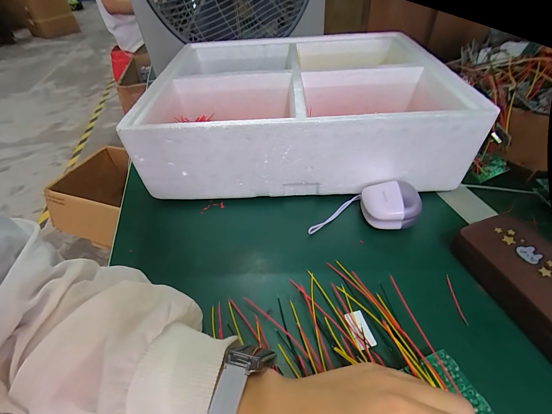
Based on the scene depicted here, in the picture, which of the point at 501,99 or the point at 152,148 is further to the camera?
the point at 501,99

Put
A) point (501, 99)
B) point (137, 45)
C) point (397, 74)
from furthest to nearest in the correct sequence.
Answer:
point (137, 45)
point (397, 74)
point (501, 99)

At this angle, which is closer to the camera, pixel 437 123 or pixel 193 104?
pixel 437 123

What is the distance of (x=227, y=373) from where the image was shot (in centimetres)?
16.2

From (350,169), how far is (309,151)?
0.056 meters

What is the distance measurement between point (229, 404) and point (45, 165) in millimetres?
2276

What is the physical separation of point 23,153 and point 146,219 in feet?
7.195

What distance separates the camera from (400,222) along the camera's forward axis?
0.965 feet

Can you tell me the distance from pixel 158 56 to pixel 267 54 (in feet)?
0.704

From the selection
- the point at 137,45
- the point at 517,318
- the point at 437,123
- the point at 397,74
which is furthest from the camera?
the point at 137,45

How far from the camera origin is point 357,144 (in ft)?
0.958

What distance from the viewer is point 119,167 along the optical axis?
1.293m

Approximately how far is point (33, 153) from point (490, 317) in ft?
8.186

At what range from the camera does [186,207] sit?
1.169 ft

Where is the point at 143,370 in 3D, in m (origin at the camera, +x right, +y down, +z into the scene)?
(-0.081, 0.100, 0.166)

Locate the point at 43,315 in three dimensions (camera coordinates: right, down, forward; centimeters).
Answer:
(-16.2, 7.5, 18.9)

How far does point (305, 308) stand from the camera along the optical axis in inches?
9.86

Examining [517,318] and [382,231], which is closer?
[517,318]

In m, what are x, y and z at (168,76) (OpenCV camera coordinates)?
(-0.159, -0.193, 0.402)

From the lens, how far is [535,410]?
0.605 feet

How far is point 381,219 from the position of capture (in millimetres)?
295

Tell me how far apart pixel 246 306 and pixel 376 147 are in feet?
0.697

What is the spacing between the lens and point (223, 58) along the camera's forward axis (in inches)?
20.89
